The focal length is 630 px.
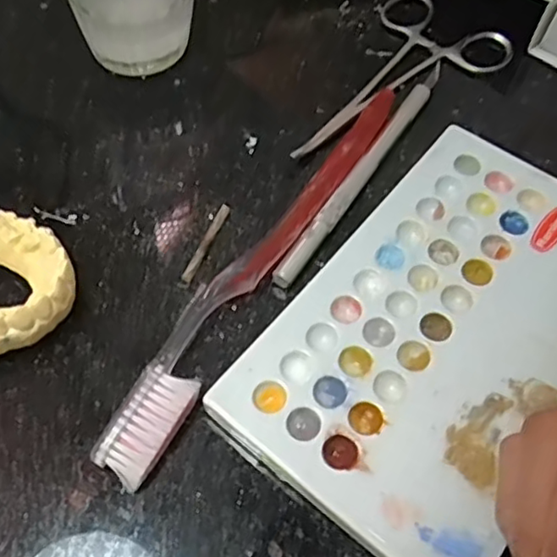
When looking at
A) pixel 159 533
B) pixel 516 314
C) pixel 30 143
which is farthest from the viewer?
pixel 30 143

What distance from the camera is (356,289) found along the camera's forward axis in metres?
0.220

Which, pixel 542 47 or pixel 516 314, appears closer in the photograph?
pixel 516 314

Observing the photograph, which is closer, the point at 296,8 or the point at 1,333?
the point at 1,333

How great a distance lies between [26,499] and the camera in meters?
0.186

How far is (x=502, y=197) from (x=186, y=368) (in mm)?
133

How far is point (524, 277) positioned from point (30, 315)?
0.554 ft

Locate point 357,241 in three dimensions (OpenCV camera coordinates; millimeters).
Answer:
(28, -13, 229)

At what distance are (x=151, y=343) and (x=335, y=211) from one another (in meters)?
0.085

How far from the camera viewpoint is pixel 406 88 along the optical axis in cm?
28.4

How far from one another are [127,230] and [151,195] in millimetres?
20

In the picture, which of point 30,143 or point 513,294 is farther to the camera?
point 30,143

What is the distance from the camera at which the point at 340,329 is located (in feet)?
0.693

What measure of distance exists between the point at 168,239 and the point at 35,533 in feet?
0.367

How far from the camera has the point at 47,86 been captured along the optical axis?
282mm

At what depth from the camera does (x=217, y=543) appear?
184mm

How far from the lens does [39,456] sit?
0.193 metres

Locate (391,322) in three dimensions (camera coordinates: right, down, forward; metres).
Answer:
(0.038, 0.015, 0.214)

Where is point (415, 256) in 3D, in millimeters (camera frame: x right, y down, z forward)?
(48, -8, 227)

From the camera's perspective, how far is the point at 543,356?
209mm

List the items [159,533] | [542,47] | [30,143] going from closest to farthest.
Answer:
[159,533] → [30,143] → [542,47]

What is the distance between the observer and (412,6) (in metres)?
0.316

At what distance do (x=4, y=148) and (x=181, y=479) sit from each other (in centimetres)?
15.9
